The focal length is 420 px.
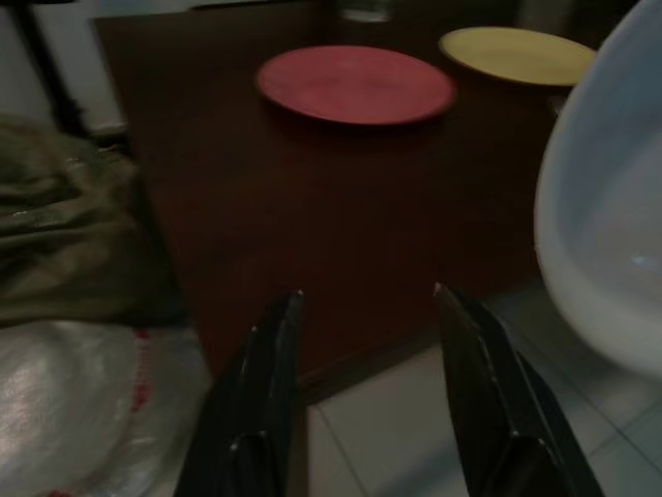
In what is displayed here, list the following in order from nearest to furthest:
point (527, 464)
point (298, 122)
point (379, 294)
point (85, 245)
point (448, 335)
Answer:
1. point (527, 464)
2. point (448, 335)
3. point (379, 294)
4. point (298, 122)
5. point (85, 245)

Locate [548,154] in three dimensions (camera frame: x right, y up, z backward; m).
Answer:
(0.069, 0.030, -0.136)

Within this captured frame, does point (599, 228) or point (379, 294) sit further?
point (379, 294)

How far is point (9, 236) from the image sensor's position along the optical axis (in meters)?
0.640

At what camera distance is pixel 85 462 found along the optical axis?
607 mm

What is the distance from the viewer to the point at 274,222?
0.308 meters

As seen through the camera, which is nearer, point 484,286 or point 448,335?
point 448,335

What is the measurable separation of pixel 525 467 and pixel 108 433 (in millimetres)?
718

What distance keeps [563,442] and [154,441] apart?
0.780 metres

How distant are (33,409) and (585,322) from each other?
2.295 feet

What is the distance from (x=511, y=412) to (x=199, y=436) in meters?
0.051

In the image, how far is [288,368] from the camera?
85 millimetres

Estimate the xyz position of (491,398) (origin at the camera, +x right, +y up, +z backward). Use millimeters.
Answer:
(27, -26, -73)

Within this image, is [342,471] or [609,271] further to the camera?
[342,471]

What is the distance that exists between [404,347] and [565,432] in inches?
7.04

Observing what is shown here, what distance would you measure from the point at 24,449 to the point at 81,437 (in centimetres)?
6.5

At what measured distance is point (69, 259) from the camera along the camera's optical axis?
0.687m

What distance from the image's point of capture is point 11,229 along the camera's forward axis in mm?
641

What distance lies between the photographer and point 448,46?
60.8cm

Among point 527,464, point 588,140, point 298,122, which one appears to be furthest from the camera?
point 298,122

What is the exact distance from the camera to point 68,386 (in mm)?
607

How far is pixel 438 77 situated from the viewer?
20.16 inches

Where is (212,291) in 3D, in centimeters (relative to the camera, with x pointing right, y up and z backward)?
(-7.9, -2.8, -26.4)
